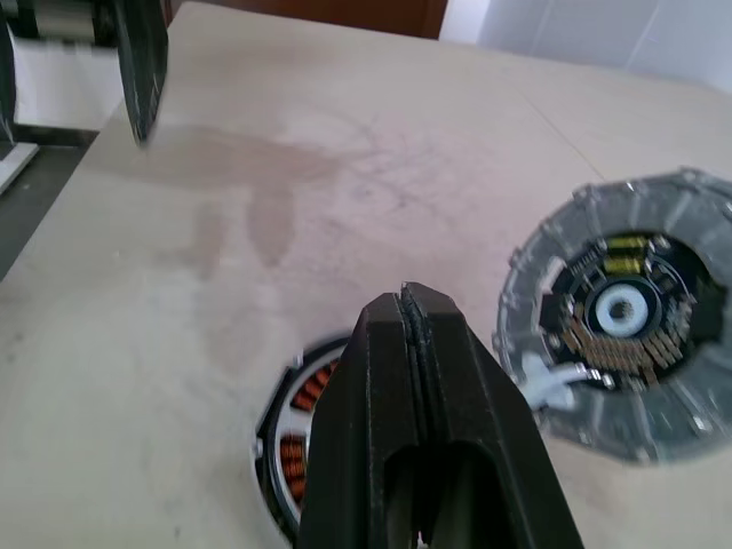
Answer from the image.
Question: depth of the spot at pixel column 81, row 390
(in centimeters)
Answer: Approx. 16.4 cm.

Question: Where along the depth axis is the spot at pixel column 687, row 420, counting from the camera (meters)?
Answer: Approx. 0.111 m.

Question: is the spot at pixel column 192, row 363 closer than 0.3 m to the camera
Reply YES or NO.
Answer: YES.

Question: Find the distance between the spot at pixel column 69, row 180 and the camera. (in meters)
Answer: Approx. 0.254 m.

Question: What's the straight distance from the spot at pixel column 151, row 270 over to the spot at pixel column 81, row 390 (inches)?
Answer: Approx. 2.6 in.

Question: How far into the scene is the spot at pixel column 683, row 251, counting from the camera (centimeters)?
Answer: Approx. 12.6 cm.

